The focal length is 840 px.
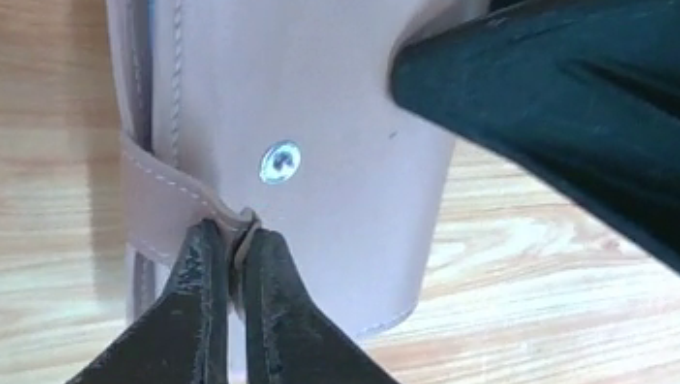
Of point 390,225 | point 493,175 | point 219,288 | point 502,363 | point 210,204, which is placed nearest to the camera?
point 219,288

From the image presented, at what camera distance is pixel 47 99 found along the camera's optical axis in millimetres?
163

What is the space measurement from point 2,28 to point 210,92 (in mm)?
42

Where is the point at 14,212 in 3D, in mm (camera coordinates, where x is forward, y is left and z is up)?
(174, 70, -4)

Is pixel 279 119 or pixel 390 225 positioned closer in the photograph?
pixel 279 119

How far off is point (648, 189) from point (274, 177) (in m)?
0.069

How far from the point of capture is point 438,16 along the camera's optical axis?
0.163 m

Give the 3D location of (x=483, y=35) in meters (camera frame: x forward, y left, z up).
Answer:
(0.153, -0.025, 0.028)

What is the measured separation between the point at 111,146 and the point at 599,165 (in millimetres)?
97

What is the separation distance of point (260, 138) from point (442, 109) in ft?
0.117

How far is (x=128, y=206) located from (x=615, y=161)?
9.1cm

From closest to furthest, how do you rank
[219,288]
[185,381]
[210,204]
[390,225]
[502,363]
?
[185,381], [219,288], [210,204], [390,225], [502,363]

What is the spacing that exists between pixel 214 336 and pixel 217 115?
66 millimetres

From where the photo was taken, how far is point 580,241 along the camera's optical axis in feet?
0.831

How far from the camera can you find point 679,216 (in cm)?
15.6

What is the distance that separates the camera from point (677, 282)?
0.284m

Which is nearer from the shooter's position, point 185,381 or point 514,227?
point 185,381

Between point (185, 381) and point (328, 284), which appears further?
point (328, 284)

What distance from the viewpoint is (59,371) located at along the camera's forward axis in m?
0.203

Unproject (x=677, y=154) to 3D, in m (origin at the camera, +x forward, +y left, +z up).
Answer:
(0.152, -0.058, 0.007)

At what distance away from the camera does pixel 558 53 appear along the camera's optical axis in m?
0.149

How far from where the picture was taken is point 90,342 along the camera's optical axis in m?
0.202

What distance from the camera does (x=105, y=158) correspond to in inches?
6.92
